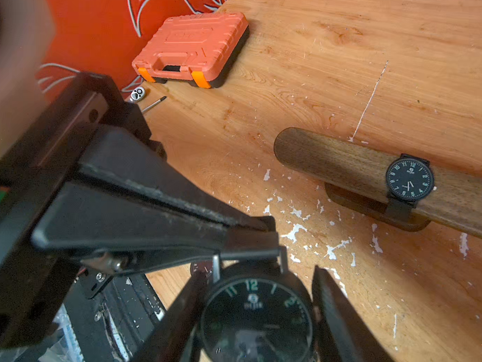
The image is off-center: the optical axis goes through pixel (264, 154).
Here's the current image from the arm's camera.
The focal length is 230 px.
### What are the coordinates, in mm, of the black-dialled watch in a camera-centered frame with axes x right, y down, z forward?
(139, 28, 217)

